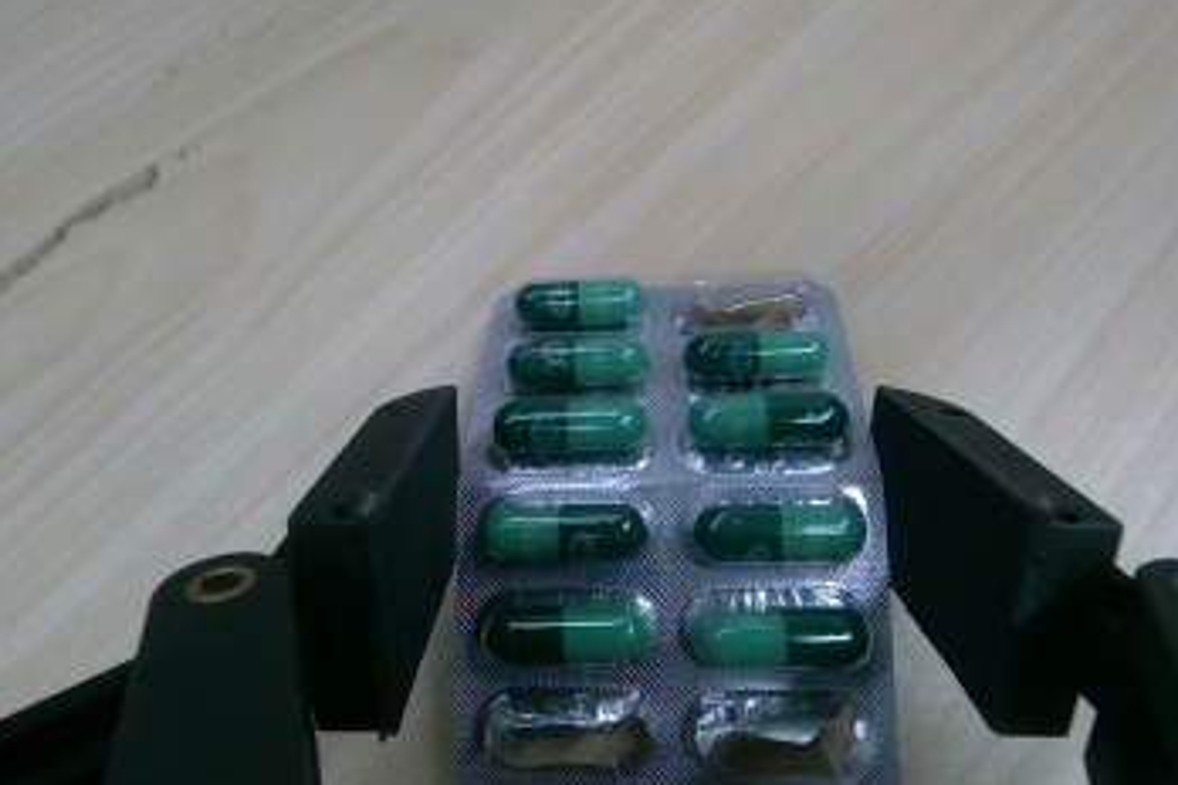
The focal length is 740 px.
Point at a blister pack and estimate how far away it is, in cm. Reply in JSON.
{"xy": [675, 637], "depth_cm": 8.2}
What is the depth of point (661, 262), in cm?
13.8
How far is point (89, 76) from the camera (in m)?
0.165
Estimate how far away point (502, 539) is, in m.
0.084
